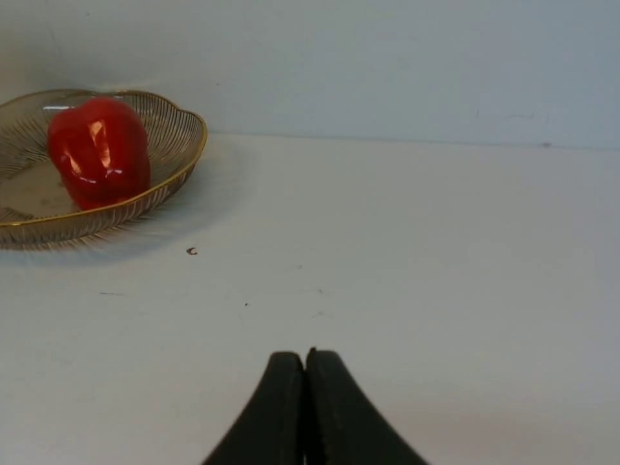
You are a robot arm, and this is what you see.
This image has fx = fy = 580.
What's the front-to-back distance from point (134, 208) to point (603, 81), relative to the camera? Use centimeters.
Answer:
8.8
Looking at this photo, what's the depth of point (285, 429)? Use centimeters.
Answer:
8.4
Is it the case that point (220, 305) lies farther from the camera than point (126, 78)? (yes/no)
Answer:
no
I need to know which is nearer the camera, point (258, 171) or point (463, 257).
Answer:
point (463, 257)
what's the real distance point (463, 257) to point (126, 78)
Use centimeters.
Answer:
35.4
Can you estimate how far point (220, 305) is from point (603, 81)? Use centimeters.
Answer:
36.9
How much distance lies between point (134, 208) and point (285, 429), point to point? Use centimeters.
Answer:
35.0
